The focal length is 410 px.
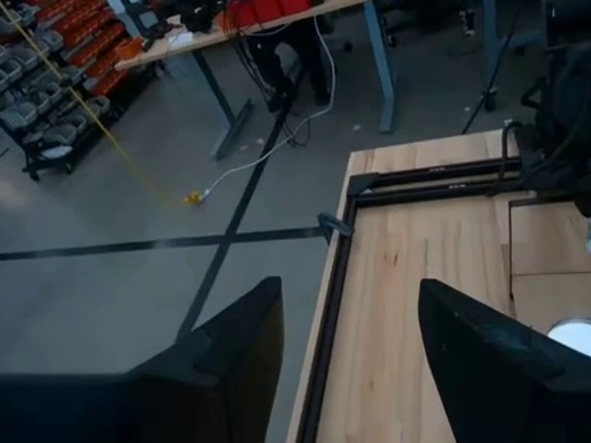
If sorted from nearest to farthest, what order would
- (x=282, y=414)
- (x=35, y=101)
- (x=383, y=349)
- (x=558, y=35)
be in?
(x=558, y=35), (x=383, y=349), (x=282, y=414), (x=35, y=101)

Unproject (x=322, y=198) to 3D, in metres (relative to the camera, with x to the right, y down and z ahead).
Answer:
(0.153, -0.127, 2.309)

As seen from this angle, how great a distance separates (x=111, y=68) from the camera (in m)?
4.913

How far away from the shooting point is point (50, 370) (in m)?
2.127

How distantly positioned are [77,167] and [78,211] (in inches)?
32.91

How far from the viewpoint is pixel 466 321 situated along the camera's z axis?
0.254ft

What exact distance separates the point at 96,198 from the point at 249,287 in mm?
1937

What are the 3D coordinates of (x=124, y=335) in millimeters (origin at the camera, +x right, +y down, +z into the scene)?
(-853, 570, 2114)

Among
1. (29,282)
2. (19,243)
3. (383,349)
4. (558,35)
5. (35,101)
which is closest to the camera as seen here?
(558,35)

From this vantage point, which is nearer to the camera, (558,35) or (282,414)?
(558,35)

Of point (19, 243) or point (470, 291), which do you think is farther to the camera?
point (19, 243)

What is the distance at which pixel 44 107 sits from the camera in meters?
3.864

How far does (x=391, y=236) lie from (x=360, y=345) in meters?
0.213

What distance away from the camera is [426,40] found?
3.240 meters

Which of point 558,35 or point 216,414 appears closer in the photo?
point 216,414

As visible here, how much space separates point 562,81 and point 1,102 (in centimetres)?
439.6

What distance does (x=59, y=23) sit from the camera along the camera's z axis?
4392mm

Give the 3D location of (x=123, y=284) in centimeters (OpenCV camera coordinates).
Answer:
(-98.2, 35.9, 242.6)

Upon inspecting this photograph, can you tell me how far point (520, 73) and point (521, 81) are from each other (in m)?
0.091

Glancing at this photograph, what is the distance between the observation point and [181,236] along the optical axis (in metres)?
2.546

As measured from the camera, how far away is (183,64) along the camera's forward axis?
4832 millimetres

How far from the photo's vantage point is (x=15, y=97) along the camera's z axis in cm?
376.3

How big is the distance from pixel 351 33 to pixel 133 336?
10.492 ft
